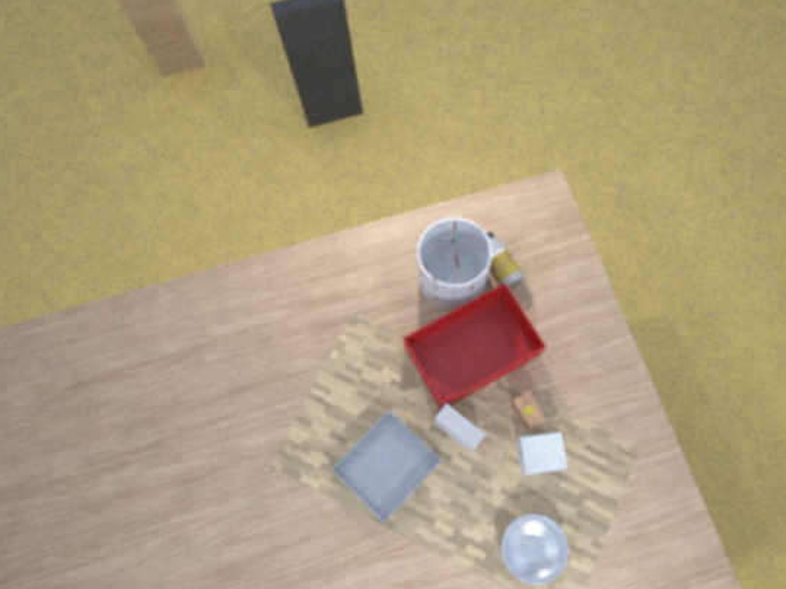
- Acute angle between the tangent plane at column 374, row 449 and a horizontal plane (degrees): 0
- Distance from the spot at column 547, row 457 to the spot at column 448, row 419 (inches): 8
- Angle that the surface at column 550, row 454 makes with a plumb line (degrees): 90
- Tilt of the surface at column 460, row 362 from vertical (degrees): 90
